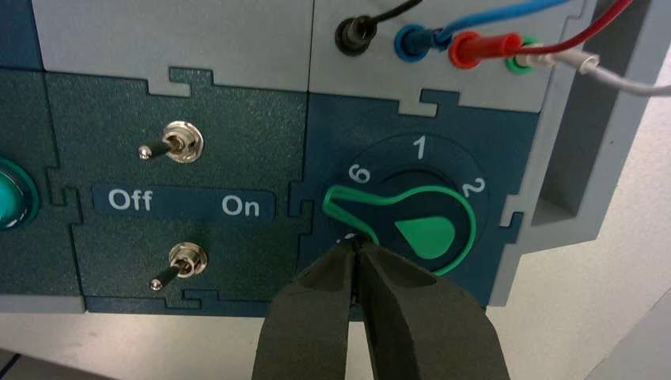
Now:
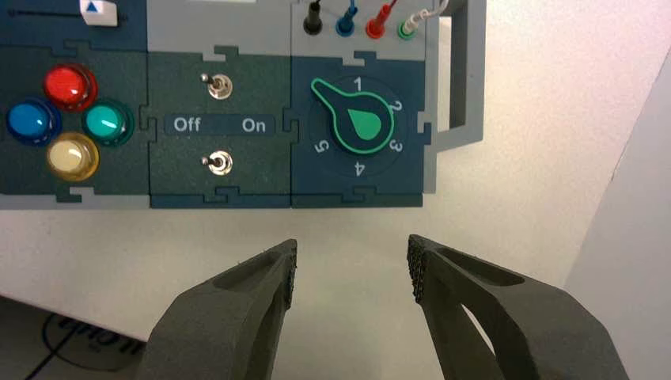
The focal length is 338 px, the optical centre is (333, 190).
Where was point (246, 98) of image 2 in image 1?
[227, 162]
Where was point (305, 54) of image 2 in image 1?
[333, 90]
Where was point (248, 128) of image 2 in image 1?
[232, 210]
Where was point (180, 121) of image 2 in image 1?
[119, 195]
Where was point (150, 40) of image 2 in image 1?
[46, 51]
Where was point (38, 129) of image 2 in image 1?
out of view
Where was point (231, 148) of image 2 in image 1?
[205, 238]
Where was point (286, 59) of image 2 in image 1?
[298, 98]
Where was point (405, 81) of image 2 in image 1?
[499, 146]
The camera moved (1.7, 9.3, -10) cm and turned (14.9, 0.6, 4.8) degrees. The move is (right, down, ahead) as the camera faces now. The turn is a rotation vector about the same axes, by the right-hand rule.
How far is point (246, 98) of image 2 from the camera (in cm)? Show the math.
Match in image 1: (227, 162)
Lens distortion: small
Corrected for the turn = (227, 162) rotated by (-14.9, -0.6, -4.8) degrees = (223, 260)
Parallax in y = 260 - 98 = 162 px
Pixels from centre = 260 - 190 = 70 px
Depth = (focal length · move down - pixels from centre · move ahead) / parallax = (338 · 9.3 - 70 · (-10)) / 162 = (3143.4 - (-700)) / 162 = 3843.4 / 162 = 23.7 cm
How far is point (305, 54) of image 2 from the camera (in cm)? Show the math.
Match in image 1: (333, 90)
Lens distortion: small
Corrected for the turn = (333, 90) rotated by (-14.9, -0.6, -4.8) degrees = (325, 181)
Parallax in y = 181 - 54 = 127 px
Pixels from centre = 181 - 190 = -9 px
Depth = (focal length · move down - pixels from centre · move ahead) / parallax = (338 · 9.3 - (-9) · (-10)) / 127 = (3143.4 - 90) / 127 = 3053.4 / 127 = 24.0 cm
